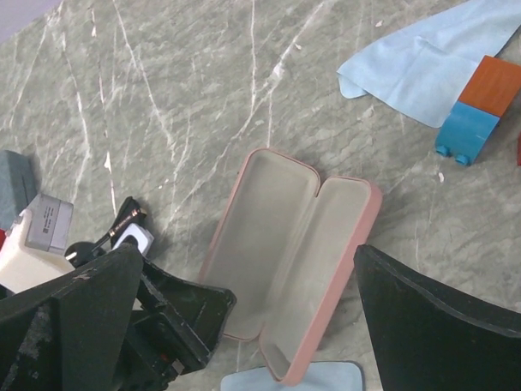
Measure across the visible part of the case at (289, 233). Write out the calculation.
Real size: about 16.4 cm
Endpoints: (242, 339), (317, 173)
Size in the image = sqrt((317 - 242)^2 + (339 - 173)^2) = 182 px
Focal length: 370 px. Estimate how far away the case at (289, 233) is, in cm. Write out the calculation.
Distance = focal length * real size / size in the image = 370 * 16.4 / 182 = 33.3 cm
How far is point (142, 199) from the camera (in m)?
0.42
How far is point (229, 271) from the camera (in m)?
0.32
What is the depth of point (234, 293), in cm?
31.9
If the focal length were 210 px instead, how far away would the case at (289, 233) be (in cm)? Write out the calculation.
Distance = focal length * real size / size in the image = 210 * 16.4 / 182 = 18.9 cm
